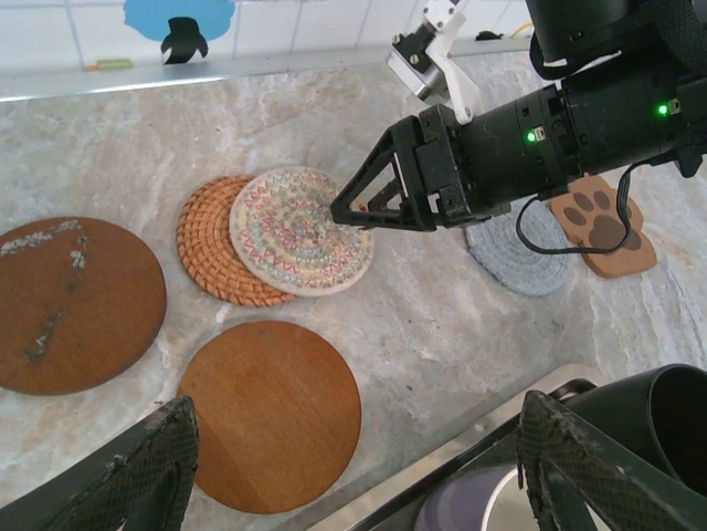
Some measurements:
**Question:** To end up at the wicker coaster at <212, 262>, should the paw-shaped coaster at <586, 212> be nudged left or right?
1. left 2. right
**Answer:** 1.

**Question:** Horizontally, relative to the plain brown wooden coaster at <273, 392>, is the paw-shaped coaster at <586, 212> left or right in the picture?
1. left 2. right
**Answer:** 2.

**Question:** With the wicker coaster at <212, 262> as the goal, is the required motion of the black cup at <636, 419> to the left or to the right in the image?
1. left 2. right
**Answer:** 1.

